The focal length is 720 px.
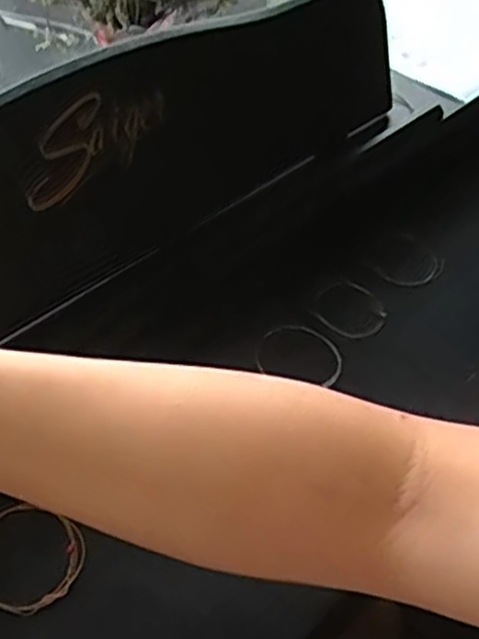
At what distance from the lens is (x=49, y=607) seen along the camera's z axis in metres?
0.432

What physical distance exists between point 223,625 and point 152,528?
14.0cm

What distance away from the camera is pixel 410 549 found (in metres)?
0.291

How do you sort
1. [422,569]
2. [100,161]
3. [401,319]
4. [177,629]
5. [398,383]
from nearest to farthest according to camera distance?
[422,569]
[177,629]
[100,161]
[398,383]
[401,319]

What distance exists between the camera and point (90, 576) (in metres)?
0.432

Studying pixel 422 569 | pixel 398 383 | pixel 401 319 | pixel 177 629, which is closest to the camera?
pixel 422 569

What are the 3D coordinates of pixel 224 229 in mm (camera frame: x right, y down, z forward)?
(-14, -81, 651)

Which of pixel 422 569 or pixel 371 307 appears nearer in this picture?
pixel 422 569

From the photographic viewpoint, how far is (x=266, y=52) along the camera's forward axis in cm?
59.4

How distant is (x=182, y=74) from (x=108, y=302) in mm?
231

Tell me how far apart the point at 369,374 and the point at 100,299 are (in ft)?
0.950

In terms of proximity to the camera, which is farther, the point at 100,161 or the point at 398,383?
the point at 398,383

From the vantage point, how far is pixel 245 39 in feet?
1.939

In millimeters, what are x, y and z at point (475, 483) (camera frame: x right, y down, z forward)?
(89, 62, 277)

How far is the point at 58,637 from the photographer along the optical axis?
43.1 cm

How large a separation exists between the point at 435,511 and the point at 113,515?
0.135 metres

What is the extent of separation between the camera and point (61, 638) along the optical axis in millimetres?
431

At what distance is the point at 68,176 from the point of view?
465mm

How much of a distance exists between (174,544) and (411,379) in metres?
0.291

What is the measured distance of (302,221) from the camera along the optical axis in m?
0.632

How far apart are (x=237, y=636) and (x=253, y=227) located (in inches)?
13.78

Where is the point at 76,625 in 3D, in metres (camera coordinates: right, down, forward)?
(-0.098, 0.185, 0.433)

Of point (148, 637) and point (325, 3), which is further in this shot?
point (325, 3)
